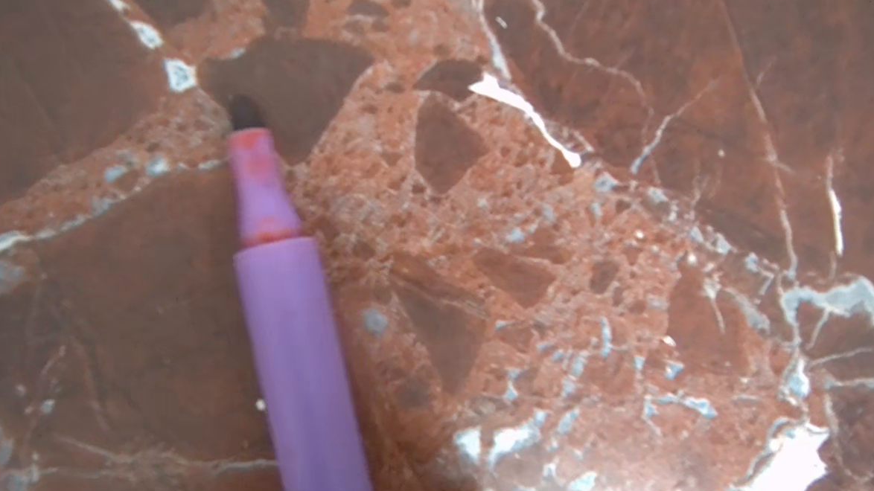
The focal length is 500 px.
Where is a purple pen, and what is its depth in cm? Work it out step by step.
Position in the image: (301, 368)
Edge pixels: (268, 418), (351, 399)
Apparent size = sqrt((351 - 268)**2 + (418 - 399)**2) = 85 px
True size ~ 1.5 cm
Distance = focal length * true size / apparent size = 500 * 1.5 / 85 = 8.8 cm
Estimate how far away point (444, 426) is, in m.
0.10
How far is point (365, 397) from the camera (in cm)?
10.0
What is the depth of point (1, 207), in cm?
9.4
